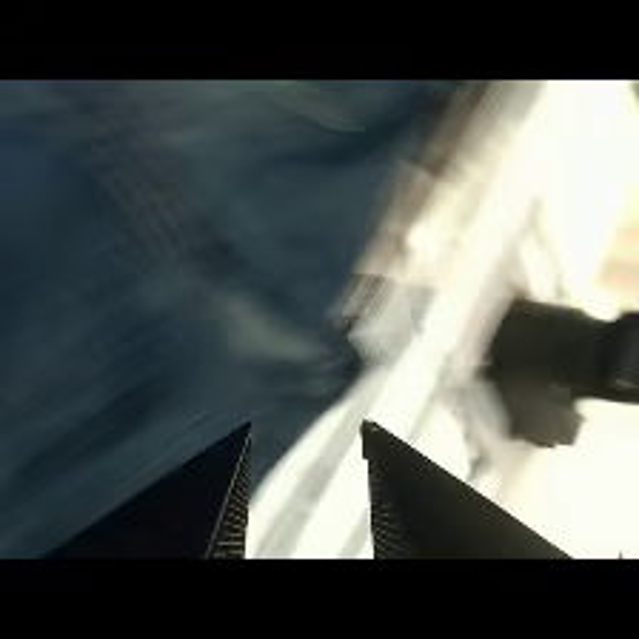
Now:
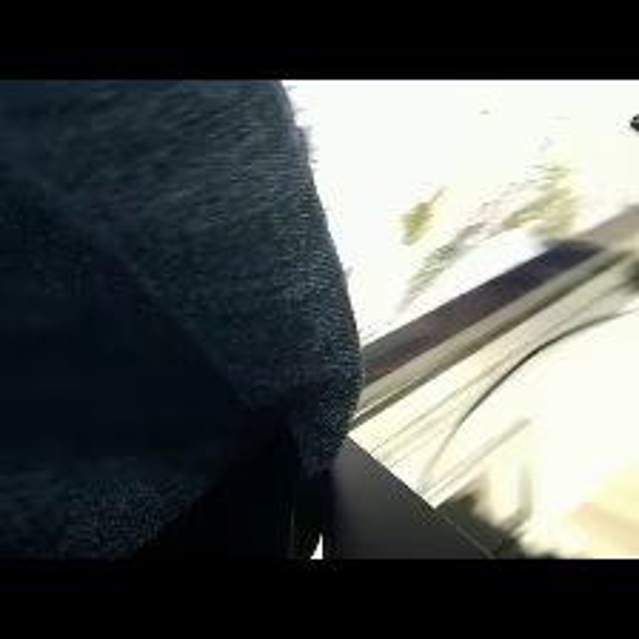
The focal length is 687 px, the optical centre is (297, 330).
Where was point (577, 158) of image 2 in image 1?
out of view
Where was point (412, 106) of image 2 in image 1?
out of view
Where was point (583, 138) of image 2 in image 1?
out of view
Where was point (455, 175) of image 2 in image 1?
out of view
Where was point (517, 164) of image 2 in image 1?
out of view
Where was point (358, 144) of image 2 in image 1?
out of view
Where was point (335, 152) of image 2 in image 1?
out of view
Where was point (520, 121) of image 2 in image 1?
out of view
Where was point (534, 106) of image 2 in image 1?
out of view
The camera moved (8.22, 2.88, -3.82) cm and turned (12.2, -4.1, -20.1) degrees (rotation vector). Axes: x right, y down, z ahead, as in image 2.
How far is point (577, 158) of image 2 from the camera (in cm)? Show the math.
In image 1: out of view, so can't triangulate
Depth ≈ 68.8 cm
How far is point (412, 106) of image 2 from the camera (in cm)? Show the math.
In image 1: out of view, so can't triangulate
Depth ≈ 52.5 cm
